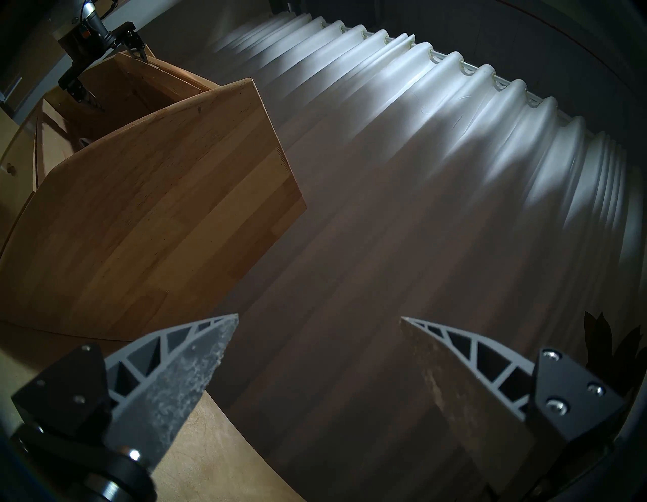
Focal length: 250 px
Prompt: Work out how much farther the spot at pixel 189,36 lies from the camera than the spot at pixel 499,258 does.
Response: Close to 96.4cm.

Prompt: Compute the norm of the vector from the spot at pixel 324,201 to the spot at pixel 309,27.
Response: I'd say 178.5cm.

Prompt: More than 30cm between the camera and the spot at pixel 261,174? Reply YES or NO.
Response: YES.

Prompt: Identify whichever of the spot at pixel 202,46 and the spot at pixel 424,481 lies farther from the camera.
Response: The spot at pixel 202,46 sits farther back.

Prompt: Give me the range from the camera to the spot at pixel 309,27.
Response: Depth: 182.4cm.

